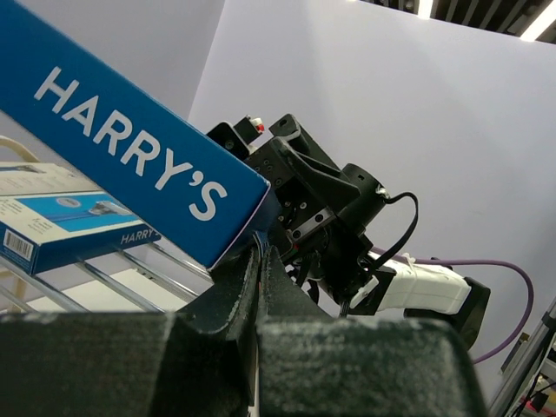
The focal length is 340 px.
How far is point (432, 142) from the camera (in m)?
0.815
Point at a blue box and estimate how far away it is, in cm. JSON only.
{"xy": [189, 190], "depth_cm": 11.8}
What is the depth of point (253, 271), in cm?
11.0
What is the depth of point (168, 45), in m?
0.822
